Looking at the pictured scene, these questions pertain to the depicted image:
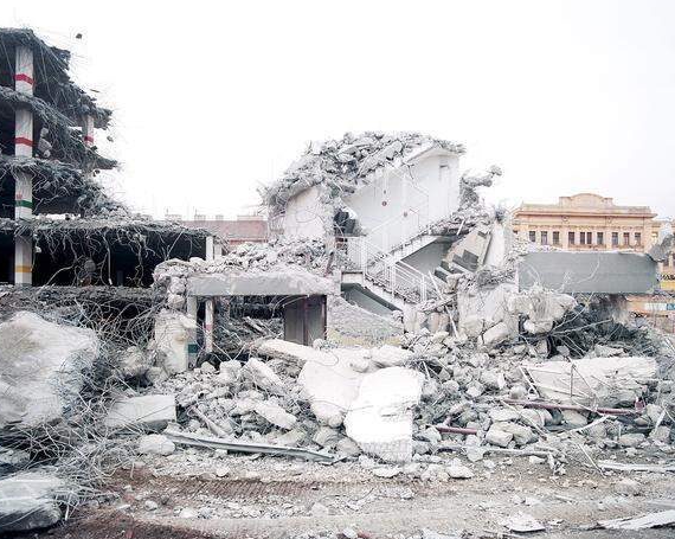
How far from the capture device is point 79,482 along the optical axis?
20.4ft

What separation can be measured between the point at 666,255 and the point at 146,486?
13.0m

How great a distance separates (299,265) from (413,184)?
8354mm

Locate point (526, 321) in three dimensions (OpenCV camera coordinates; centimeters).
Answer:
(439, 121, 1160)

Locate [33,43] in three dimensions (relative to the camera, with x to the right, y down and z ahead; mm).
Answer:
(-11206, -8348, 18518)

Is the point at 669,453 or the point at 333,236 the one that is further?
the point at 333,236

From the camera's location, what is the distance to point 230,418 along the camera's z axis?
28.7 feet

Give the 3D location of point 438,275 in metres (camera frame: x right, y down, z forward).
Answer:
(3.76, 0.22, 18.58)

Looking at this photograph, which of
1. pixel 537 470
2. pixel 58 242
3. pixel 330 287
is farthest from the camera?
pixel 58 242

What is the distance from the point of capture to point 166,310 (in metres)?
12.1

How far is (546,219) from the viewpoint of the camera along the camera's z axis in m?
42.2

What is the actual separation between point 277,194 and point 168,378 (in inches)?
433

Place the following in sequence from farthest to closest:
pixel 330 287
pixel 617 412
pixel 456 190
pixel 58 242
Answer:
pixel 456 190
pixel 58 242
pixel 330 287
pixel 617 412

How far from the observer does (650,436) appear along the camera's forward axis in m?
8.47

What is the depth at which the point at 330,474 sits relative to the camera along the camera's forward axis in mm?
6948

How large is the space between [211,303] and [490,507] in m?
8.79

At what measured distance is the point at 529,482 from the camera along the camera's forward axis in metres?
6.75

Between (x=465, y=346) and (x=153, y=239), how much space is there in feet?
35.9

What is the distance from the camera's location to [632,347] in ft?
40.7

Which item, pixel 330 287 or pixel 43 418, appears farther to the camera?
pixel 330 287

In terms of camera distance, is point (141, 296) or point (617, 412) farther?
point (141, 296)

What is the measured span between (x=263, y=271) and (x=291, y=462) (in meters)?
6.67

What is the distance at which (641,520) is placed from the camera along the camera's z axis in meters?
5.39
